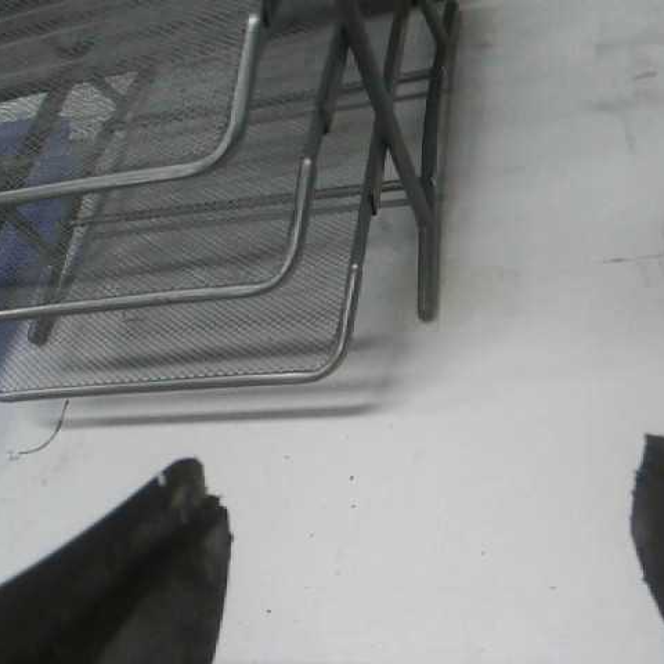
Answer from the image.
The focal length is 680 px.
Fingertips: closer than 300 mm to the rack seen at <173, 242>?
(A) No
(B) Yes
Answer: (A)
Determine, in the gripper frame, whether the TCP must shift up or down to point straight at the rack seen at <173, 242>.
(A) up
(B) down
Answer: (B)
